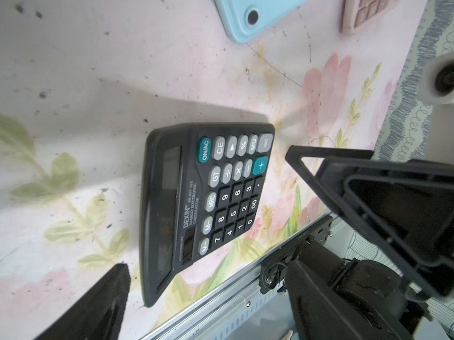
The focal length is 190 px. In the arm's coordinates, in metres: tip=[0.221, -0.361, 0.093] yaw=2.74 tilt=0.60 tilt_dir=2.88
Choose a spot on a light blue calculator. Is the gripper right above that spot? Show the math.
Light blue calculator: pixel (246, 16)
Spot straight below the gripper: (169, 220)
Gap right in the picture ≈ 0.071 m
Gap up in the picture ≈ 0.121 m
Picture right, in the arm's axes = (cos(yaw), sin(yaw)) = (cos(2.74), sin(2.74)) = (-0.920, 0.391)
Picture up, in the arm's axes = (-sin(yaw), cos(yaw)) = (-0.391, -0.920)
Move = gap right × picture right + gap up × picture up = 0.071 × (-0.920, 0.391) + 0.121 × (-0.391, -0.920) = (-0.113, -0.084) m
New position = tip + move = (0.221, -0.361) + (-0.113, -0.084) = (0.108, -0.445) m
Length of the move = √((-0.113)² + (-0.084)²) = 0.141 m
Lined up (within 0.02 m)? 0.141 ≥ 0.02, so no
